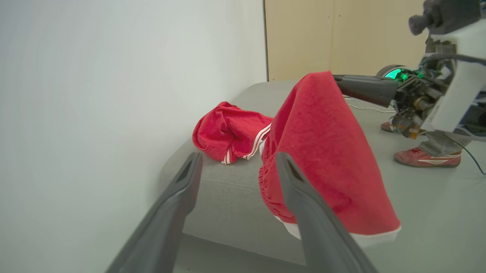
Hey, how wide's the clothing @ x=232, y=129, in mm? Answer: 172
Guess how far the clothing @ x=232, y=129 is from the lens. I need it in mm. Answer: 509
